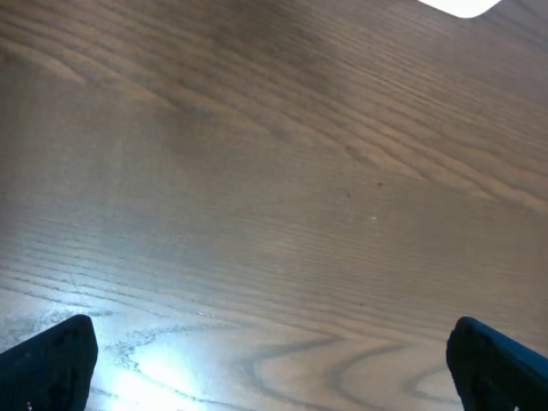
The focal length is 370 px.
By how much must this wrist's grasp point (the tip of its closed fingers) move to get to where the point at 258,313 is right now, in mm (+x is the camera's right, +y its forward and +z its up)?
(-13, 258, -69)

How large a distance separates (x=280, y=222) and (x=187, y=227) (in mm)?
87

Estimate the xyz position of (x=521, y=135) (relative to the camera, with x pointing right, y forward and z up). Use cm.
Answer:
(30.0, 44.9, 8.5)

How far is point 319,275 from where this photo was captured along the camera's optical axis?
37.1cm

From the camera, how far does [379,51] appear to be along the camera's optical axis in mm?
382

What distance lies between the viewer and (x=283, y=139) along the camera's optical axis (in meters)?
0.354

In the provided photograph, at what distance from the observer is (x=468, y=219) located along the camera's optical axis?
429 millimetres

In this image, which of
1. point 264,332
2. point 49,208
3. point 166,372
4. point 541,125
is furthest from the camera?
point 541,125

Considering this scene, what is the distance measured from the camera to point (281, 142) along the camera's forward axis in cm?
35.3

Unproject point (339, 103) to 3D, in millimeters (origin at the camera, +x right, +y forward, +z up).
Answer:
(65, 371, 102)

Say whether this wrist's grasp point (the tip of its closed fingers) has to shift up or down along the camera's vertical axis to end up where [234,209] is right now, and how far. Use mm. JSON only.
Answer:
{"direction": "up", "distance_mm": 30}

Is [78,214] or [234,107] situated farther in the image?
[234,107]

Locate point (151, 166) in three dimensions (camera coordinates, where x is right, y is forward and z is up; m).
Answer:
(-0.105, 0.317, 0.034)

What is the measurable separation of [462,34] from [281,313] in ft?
1.197

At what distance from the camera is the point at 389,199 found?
394 mm

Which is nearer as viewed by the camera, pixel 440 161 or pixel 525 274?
pixel 440 161

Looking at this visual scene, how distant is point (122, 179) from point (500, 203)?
420 mm

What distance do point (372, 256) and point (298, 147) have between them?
13.9 cm

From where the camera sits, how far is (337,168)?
1.222 ft

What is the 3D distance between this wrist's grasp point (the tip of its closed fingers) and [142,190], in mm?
251

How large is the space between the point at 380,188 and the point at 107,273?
0.900 ft

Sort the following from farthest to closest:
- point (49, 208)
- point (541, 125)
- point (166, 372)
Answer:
point (541, 125) > point (166, 372) > point (49, 208)

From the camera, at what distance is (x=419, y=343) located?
16.28 inches

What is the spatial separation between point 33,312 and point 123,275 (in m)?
0.073

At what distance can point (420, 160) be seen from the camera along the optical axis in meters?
0.404

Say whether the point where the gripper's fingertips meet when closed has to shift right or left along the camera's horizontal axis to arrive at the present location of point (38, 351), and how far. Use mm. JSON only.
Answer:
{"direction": "left", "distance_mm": 46}

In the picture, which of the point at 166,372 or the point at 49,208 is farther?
the point at 166,372
